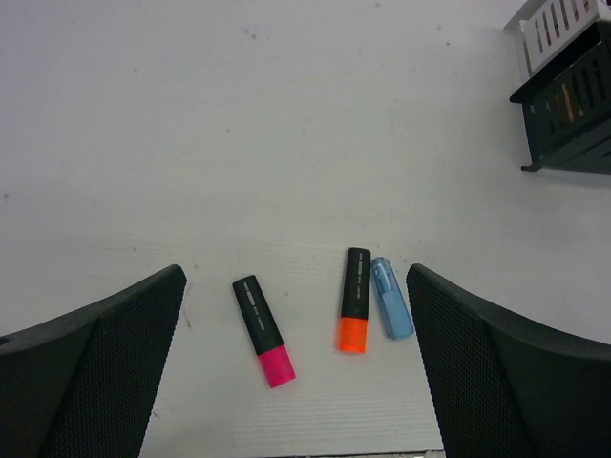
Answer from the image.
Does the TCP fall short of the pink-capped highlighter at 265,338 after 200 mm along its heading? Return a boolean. False
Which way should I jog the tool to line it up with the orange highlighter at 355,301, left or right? Right
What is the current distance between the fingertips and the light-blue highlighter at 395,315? 251 mm
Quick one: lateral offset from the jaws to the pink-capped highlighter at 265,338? Left 33 mm
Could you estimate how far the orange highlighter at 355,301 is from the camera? 369 mm
